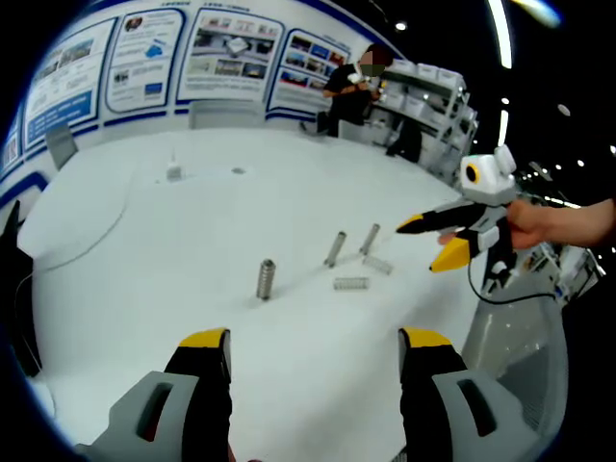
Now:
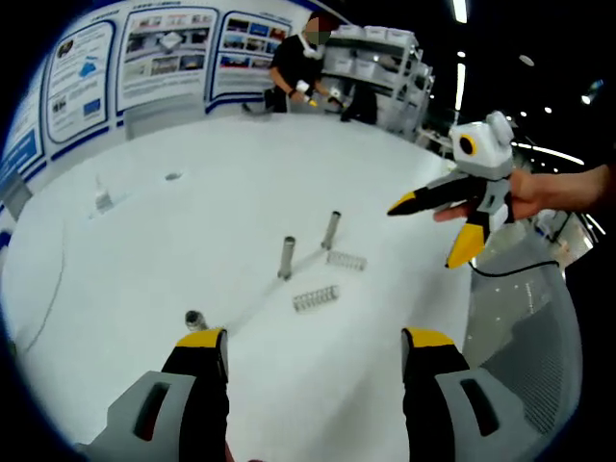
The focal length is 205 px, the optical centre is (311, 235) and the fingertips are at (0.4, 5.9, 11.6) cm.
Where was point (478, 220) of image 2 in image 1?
[466, 236]
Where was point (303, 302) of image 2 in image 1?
[341, 284]
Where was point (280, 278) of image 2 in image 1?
[325, 265]
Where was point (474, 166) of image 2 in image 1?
[477, 193]
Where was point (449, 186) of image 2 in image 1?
[455, 211]
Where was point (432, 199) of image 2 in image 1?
[438, 222]
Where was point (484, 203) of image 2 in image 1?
[477, 224]
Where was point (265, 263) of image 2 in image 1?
[315, 252]
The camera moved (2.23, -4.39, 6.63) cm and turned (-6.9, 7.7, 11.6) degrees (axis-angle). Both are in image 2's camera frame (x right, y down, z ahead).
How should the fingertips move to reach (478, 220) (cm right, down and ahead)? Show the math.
In image 1: (466, 236)
Lens distortion: too large to triangulate
Depth by eye ≈ 14.0 cm
Right of the camera ≈ 15.3 cm
Down from the camera ≈ -1.3 cm
From the fingertips = (right, down, depth) - fingertips = (15.3, -1.3, 14.0) - (0.4, 5.9, 11.6) = (14.9, -7.2, 2.4) cm
Would the fingertips close on that exact spot? no
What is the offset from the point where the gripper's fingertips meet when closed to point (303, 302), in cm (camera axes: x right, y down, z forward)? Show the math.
In image 1: (341, 284)
Lens distortion: small
Without the rotation = (341, 284) rotated by (6.9, -7.7, -11.6) degrees = (320, 254)
Disparity in y = 254 - 302 = -48 px
Pixels from centre = 254 - 235 = 19 px
Depth = (focal length * move down - pixels from centre * move ahead) / disparity = (205 * (-4.39) - 19 * 6.63) / (-48) = (-899.95 - 125.97) / (-48) = -1025.92 / (-48) = 21.4 cm
Right of the camera ≈ -0.9 cm
Down from the camera ≈ 7.3 cm
From the fingertips = (right, down, depth) - fingertips = (-0.9, 7.3, 21.4) - (0.4, 5.9, 11.6) = (-1.3, 1.4, 9.8) cm
Would the fingertips close on that exact spot? no
